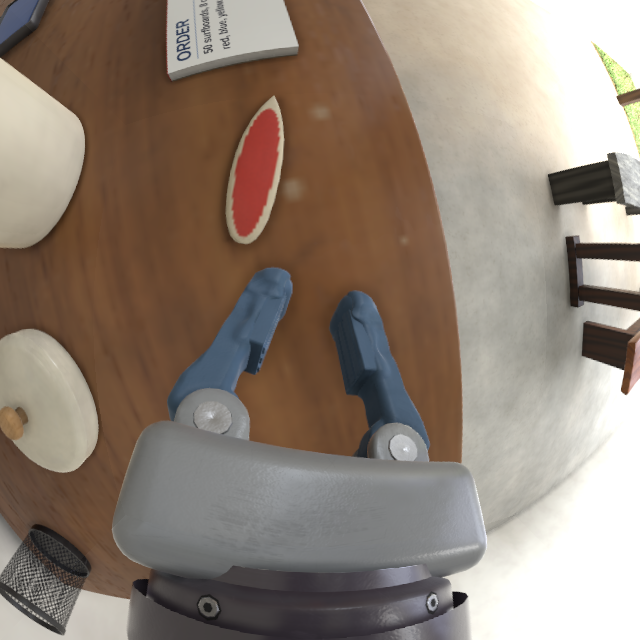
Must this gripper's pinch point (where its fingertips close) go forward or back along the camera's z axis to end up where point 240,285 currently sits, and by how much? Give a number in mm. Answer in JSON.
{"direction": "forward", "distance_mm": 18}

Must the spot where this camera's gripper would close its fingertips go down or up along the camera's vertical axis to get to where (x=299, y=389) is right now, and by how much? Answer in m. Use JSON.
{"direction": "down", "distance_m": 0.046}

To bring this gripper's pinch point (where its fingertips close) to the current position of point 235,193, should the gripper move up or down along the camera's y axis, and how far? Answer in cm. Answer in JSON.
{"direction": "up", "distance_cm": 5.5}

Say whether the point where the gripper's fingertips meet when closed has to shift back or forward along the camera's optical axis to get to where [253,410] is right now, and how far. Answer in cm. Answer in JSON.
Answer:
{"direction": "forward", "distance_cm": 3.1}

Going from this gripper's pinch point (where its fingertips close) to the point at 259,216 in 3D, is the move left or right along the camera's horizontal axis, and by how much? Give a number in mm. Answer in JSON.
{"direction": "left", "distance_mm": 26}

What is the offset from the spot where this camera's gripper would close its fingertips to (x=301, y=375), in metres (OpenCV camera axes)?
(-0.007, 0.038, 0.032)

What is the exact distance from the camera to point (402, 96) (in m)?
0.135

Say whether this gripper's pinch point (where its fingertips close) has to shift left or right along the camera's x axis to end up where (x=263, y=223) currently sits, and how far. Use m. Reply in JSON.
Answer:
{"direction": "left", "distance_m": 0.024}

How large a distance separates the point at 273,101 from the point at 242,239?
0.080 meters

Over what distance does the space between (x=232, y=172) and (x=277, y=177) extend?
0.076 ft

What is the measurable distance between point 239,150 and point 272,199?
0.107 ft

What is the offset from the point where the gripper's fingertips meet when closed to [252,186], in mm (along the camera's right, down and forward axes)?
(-30, -58, 7)

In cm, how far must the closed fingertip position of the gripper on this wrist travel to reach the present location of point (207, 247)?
6.2

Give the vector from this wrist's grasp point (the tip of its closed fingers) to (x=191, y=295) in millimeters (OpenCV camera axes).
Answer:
(-63, -5, 15)

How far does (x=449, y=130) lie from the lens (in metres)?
0.925

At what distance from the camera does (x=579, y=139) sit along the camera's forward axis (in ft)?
3.424

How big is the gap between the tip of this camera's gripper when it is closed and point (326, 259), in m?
0.034

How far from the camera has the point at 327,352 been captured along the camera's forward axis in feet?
0.507

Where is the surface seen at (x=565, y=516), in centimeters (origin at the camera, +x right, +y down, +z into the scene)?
(180.1, 144.2, 120.5)

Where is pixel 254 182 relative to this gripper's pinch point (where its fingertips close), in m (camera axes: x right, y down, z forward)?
(-0.029, -0.060, 0.006)
